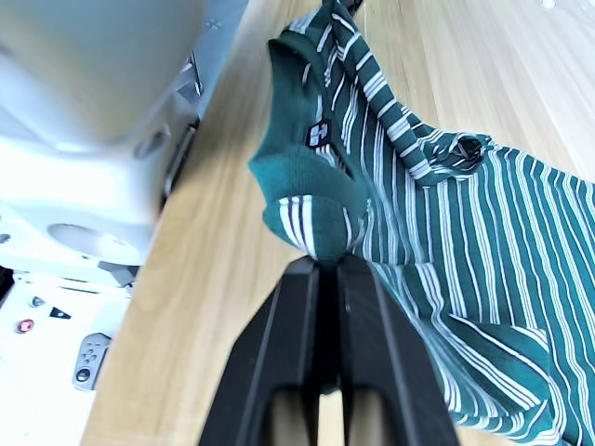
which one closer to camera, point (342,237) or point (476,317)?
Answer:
Point (342,237).
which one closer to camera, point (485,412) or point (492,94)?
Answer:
Point (485,412).
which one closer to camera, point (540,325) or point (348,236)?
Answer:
Point (348,236).
